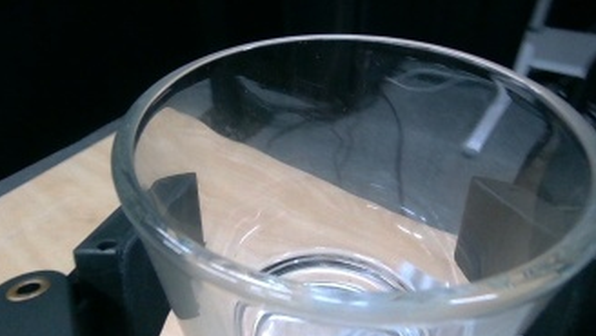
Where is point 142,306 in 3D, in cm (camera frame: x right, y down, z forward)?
(-2.9, 2.6, 7.3)

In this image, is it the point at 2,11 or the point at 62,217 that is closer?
the point at 62,217

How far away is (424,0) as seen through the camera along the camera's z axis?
1367 millimetres

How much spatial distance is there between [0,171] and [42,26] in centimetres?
38.9

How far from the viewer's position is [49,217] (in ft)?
1.549

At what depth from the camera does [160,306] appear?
0.079m

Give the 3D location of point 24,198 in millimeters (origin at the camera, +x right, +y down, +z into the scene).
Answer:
(-356, 40, 502)

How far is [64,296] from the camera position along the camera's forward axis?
6.0 centimetres

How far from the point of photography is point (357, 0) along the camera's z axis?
4.664ft

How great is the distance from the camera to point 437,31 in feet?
4.620

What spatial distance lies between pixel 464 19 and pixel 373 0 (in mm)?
316

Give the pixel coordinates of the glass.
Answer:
(360,237)

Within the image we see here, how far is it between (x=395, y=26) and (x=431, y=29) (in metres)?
0.129

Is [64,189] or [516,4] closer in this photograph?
[64,189]

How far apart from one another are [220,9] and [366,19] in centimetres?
52.9

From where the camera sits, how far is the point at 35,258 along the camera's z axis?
422 mm

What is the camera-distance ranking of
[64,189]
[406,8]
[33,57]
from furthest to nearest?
[406,8]
[33,57]
[64,189]

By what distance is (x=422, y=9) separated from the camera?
1.386 metres
